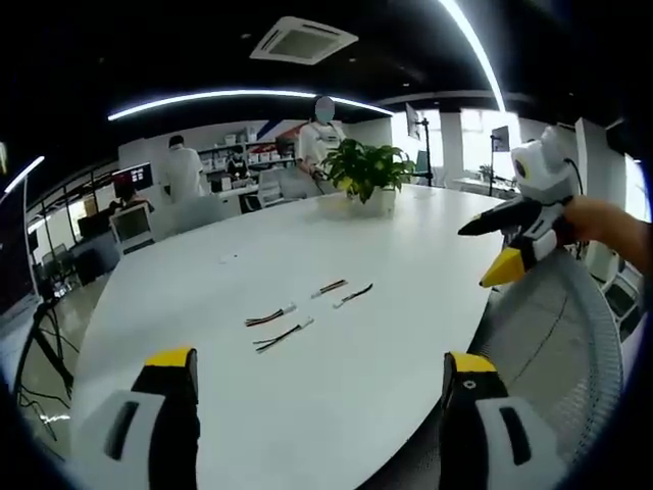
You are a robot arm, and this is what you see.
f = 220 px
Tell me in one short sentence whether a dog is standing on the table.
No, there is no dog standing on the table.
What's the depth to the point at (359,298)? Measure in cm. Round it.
38 centimeters
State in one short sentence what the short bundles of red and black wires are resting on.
The short bundles of wires are resting on the white table.
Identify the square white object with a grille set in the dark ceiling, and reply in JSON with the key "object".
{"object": "ceiling air conditioning unit"}
